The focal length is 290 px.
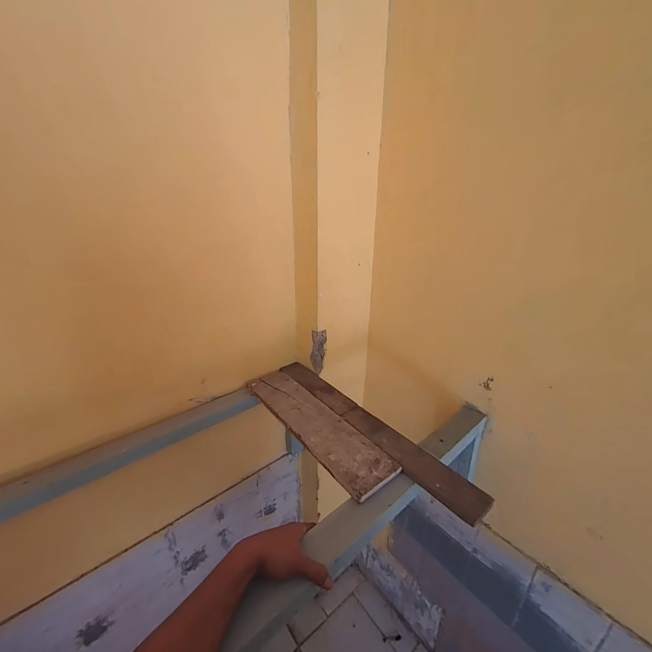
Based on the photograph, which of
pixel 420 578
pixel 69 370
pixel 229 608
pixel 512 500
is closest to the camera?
pixel 229 608

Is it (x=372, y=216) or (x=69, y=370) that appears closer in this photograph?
(x=69, y=370)

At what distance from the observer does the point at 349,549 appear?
47.4 centimetres

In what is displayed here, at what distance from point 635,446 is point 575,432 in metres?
0.095

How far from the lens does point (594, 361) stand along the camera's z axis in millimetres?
629

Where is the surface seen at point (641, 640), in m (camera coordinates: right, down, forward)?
(0.684, 0.682, 0.632)

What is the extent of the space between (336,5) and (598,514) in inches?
51.23

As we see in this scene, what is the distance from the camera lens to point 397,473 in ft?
1.924

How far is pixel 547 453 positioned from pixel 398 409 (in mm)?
408

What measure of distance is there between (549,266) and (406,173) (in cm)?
43.8

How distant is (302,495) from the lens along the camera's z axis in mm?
1157

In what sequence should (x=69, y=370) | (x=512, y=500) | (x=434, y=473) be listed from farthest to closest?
1. (x=512, y=500)
2. (x=69, y=370)
3. (x=434, y=473)

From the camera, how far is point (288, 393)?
0.818 m

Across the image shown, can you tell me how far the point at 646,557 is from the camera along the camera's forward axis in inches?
23.70

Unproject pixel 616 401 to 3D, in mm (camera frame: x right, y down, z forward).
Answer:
(606, 158, 608)

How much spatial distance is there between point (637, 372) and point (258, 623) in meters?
0.789

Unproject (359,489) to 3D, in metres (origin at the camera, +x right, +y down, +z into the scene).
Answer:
(0.062, 0.304, 0.543)

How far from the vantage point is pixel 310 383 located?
34.43 inches

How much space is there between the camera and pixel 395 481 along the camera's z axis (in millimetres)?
581

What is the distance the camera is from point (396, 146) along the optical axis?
81.6cm

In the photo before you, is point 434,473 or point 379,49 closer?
point 434,473

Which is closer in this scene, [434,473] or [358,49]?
[434,473]

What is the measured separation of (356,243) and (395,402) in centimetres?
54.8
